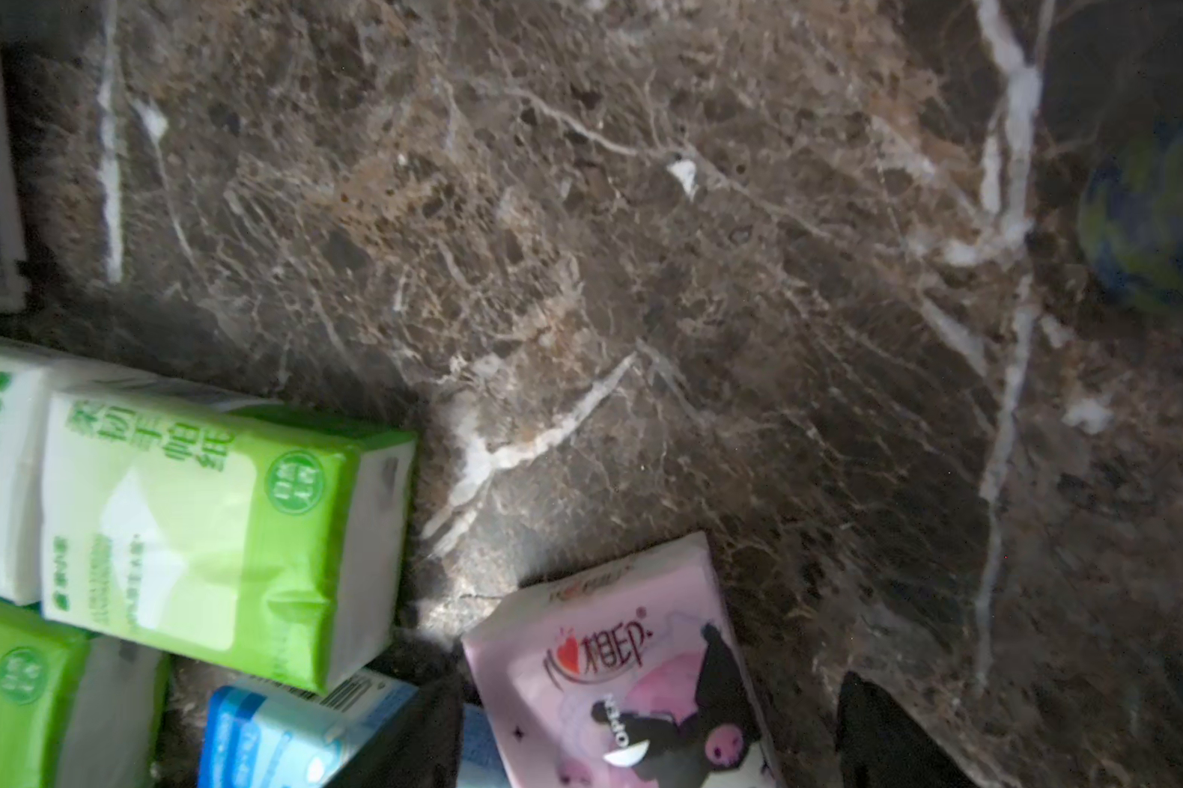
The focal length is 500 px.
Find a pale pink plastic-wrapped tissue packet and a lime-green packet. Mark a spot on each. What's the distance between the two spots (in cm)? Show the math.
Pale pink plastic-wrapped tissue packet: pixel (612, 681), depth ≈ 9.7 cm
Lime-green packet: pixel (223, 535), depth ≈ 10.5 cm
Difference in the image plane ≈ 8.5 cm
Depth difference = 10.5 - 9.7 = 0.8 cm
Total distance = √(difference in the image plane² + depth difference²) = √(8.5² + 0.8²) = 8.5 cm
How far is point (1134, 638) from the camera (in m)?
0.11
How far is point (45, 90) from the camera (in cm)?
13.6
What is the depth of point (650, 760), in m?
0.10
